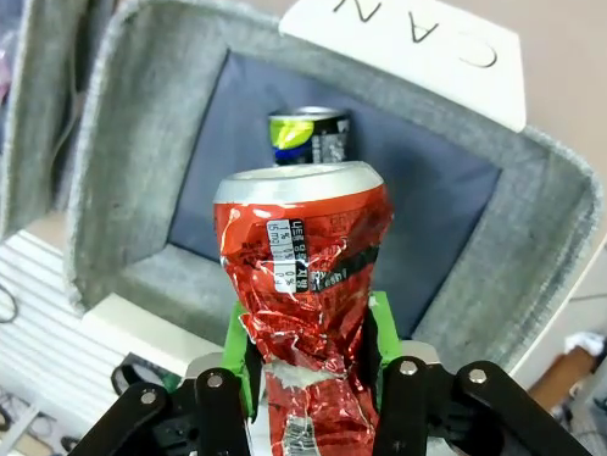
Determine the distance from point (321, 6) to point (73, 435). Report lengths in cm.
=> 84.8 centimetres
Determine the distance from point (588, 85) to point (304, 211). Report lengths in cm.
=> 28.1 centimetres
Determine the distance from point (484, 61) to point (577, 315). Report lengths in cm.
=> 127.6 centimetres
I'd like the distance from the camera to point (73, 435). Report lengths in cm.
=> 71.1 centimetres
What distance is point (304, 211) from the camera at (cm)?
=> 10.8 centimetres
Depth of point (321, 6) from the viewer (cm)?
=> 20.9 centimetres
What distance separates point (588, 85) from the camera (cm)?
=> 26.8 centimetres
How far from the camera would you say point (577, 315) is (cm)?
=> 117.8 centimetres
